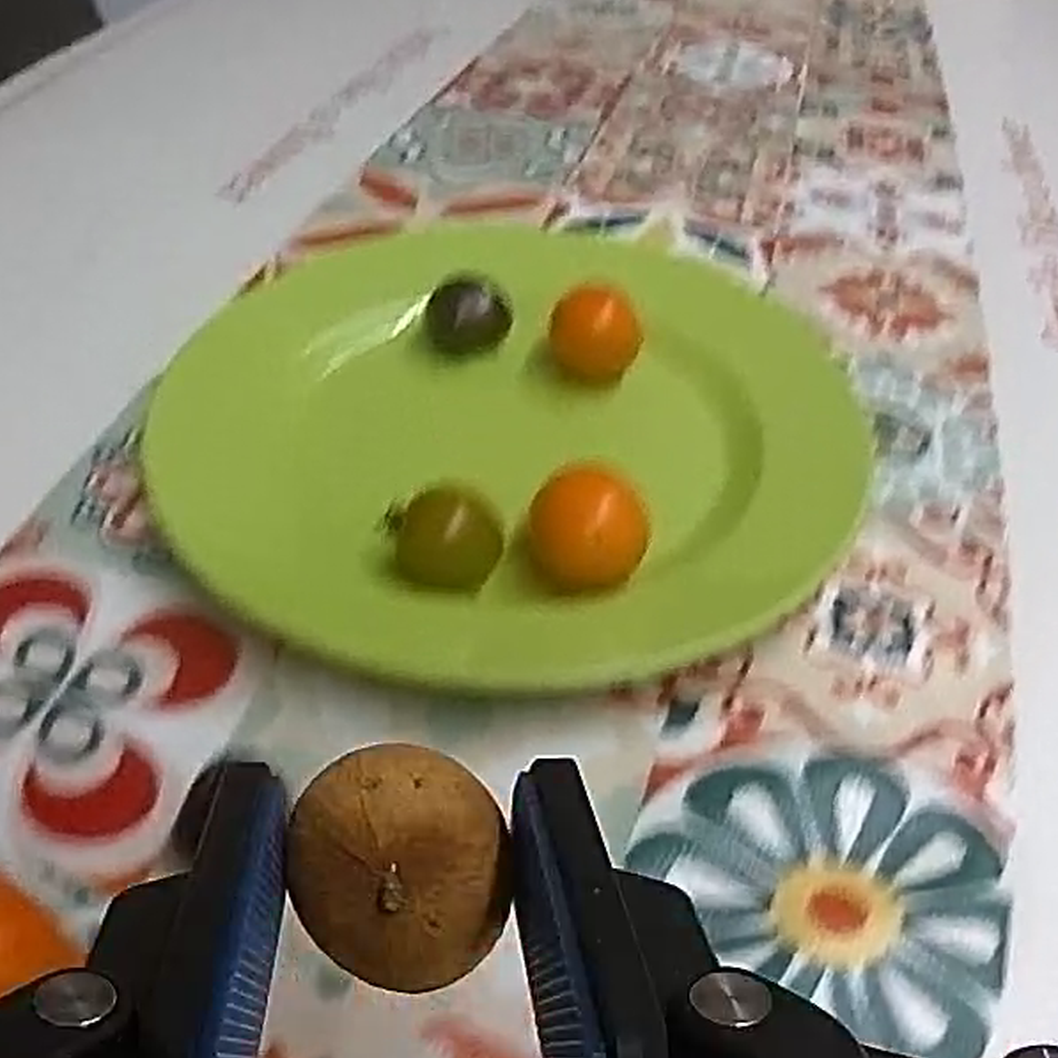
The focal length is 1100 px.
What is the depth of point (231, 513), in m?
0.30
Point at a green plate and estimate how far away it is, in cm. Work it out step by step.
Position in the image: (757, 435)
Edges: (139, 457), (874, 457)
Apparent span = 874 - 139 = 735 px
Physical span ~ 21.5 cm
Depth = focal length * physical span / apparent span = 1100 * 21.5 / 735 = 32.2 cm
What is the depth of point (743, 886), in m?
0.22
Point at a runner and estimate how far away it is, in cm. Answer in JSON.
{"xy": [828, 878], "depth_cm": 22.2}
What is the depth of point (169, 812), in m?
0.25
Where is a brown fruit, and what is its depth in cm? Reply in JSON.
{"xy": [397, 890], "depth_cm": 10.8}
